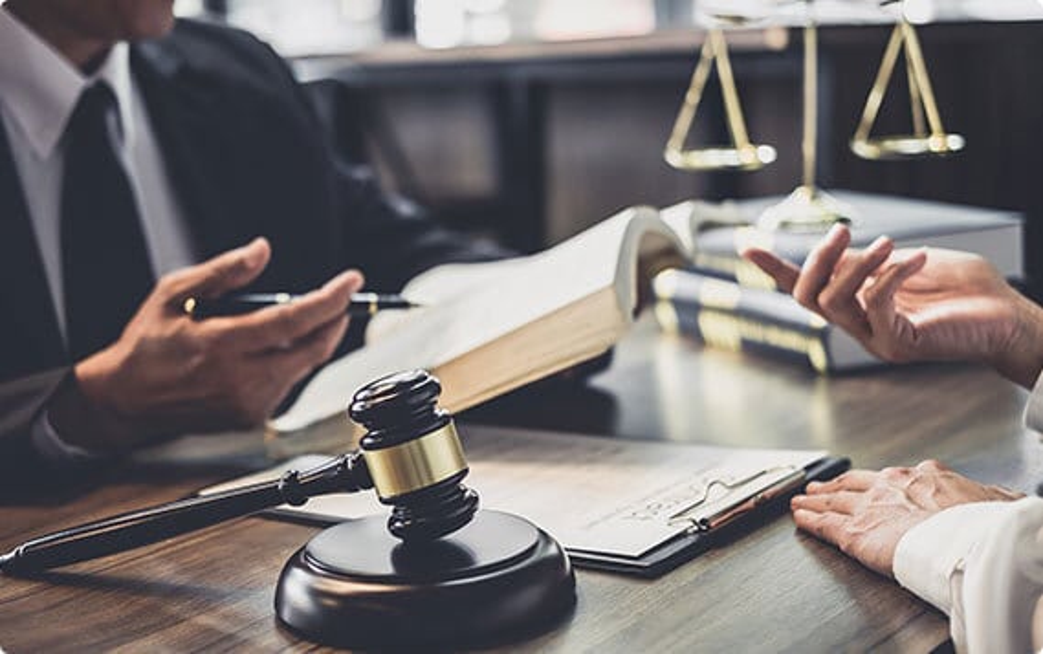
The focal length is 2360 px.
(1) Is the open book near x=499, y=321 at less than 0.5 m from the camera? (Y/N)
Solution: N
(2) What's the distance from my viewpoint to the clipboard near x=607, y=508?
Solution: ~1.10 m
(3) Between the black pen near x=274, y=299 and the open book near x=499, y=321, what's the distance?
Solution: ~0.13 m
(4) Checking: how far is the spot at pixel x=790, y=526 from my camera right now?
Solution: ~1.08 m
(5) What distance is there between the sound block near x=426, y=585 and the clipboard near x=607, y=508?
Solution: ~0.16 m
